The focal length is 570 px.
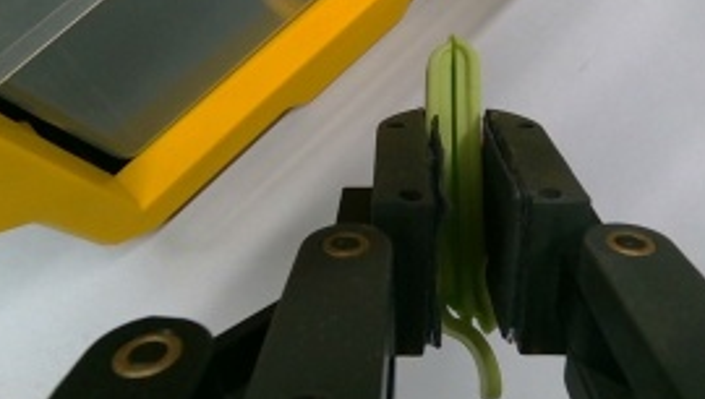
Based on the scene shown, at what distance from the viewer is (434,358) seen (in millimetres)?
171

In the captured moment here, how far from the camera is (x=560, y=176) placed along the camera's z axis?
84 millimetres

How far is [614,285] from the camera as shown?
64 millimetres

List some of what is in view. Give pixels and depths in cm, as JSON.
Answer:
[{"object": "small green clip", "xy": [458, 170], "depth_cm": 10.6}]

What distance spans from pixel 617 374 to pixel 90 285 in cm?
17.4

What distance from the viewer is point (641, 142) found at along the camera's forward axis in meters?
0.18

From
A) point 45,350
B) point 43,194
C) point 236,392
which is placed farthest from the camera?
point 45,350

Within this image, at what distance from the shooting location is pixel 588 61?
190 millimetres

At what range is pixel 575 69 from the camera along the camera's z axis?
0.19 meters

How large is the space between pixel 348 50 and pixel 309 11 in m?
0.02

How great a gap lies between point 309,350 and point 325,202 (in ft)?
0.43

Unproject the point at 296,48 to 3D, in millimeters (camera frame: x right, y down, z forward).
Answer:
(-18, -49, 184)

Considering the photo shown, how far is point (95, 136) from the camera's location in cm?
16.5

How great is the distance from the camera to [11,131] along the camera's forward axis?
0.437 feet

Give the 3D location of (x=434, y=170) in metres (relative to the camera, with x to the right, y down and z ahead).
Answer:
(0.014, -0.005, 0.095)

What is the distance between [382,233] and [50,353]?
0.15 metres

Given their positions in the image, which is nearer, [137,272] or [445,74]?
[445,74]
